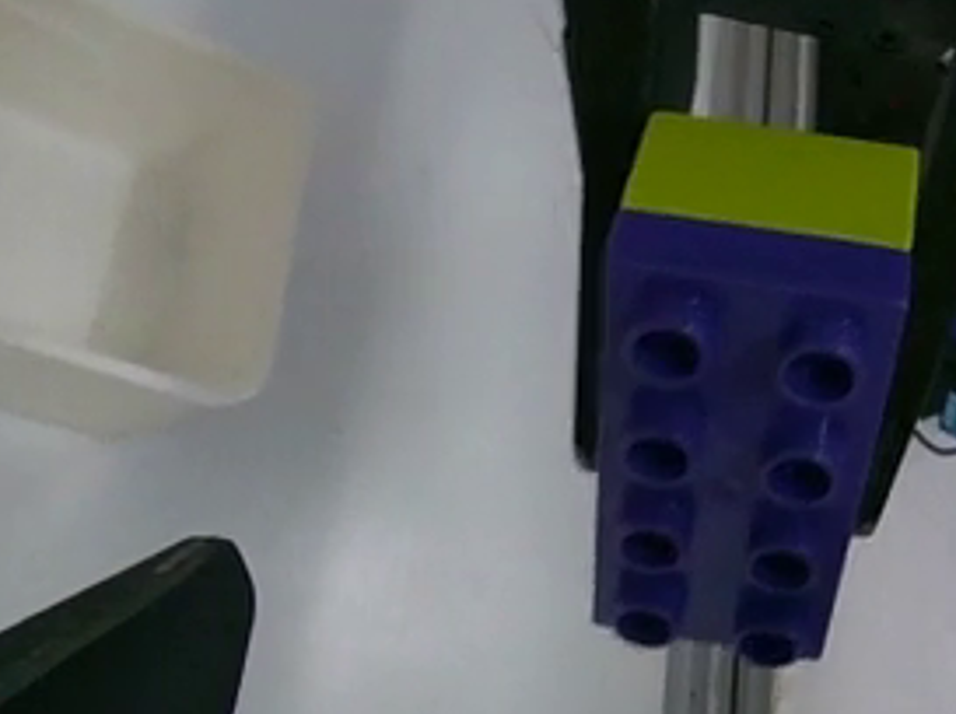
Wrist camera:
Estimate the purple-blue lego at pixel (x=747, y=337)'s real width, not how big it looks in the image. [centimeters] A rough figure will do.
3 cm
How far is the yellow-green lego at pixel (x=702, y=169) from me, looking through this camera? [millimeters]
That's 157 mm.
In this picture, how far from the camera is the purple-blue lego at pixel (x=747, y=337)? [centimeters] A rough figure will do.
About 15 cm from the camera.
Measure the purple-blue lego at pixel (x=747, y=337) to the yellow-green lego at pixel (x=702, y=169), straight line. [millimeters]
That's roughly 22 mm.
